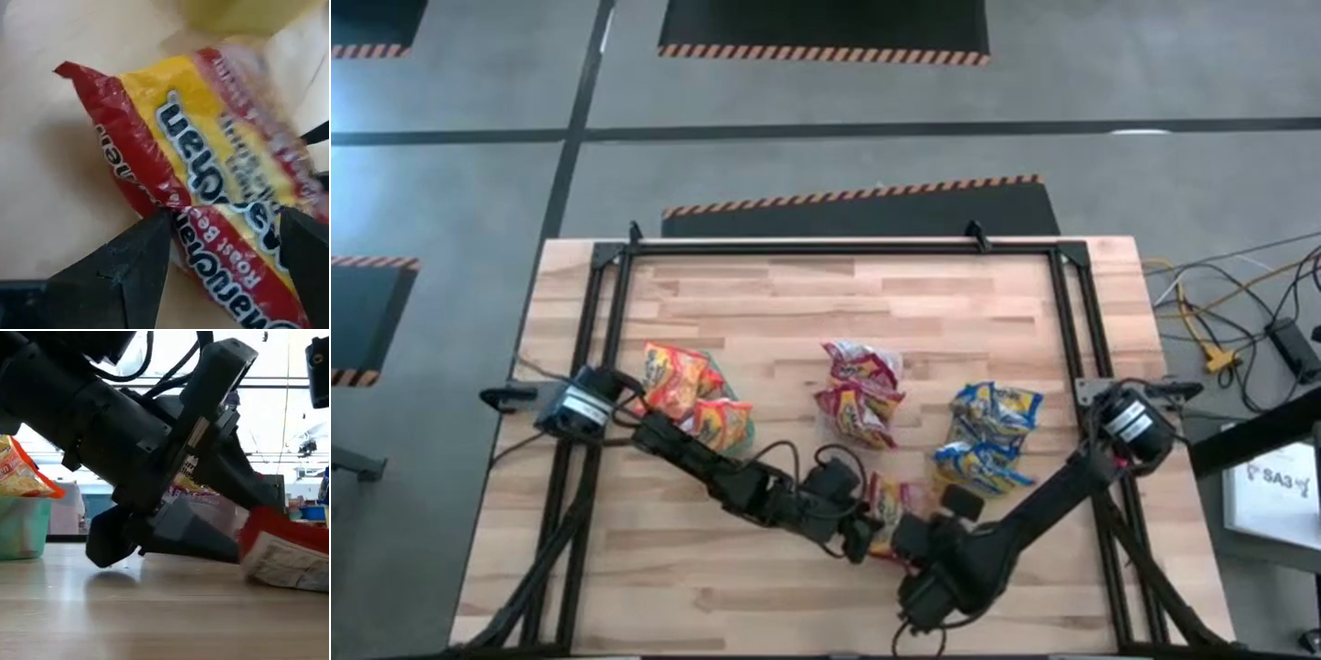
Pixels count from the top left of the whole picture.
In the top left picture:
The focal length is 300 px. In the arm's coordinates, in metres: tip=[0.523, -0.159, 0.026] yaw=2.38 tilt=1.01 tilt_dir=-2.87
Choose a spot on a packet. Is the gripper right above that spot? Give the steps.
Packet: at (219, 248)
Going straight down, the gripper lands at: (227, 219)
Offset right in the image ≈ -0.002 m
Offset up in the image ≈ -0.011 m
Image right, in the arm's axes = (cos(yaw), sin(yaw)) = (cos(2.38), sin(2.38)) = (-0.724, 0.690)
Image up, in the arm's axes = (-sin(yaw), cos(yaw)) = (-0.690, -0.724)
Move = offset right × image right + offset up × image up = -0.002 × (-0.724, 0.690) + (-0.011) × (-0.690, -0.724) = (0.009, 0.007) m
New position = tip + move = (0.523, -0.159) + (0.009, 0.007) = (0.532, -0.152) m
Distance to move = √(0.009² + 0.007²) = 0.011 m
Lined up (within 0.02 m)? 0.011 < 0.02, so yes
